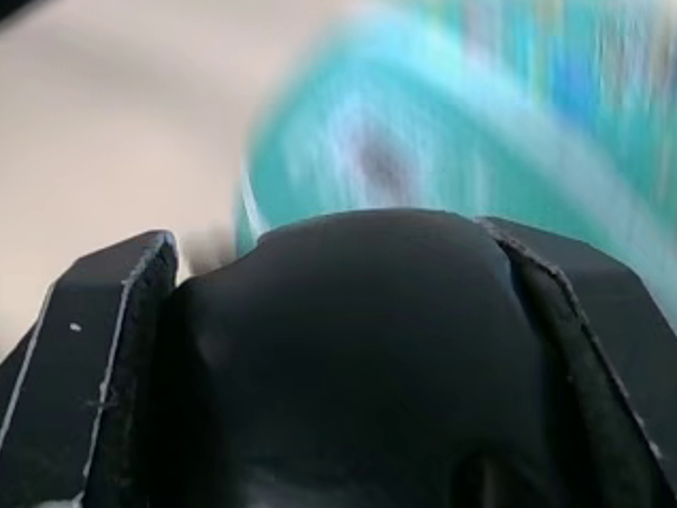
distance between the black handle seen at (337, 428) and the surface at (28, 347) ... 2.6 cm
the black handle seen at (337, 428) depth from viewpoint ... 6.6 cm
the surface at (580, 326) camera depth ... 7.2 cm
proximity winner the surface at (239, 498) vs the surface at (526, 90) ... the surface at (239, 498)
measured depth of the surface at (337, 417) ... 6.7 cm
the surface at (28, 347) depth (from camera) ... 6.8 cm
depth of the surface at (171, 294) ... 8.4 cm
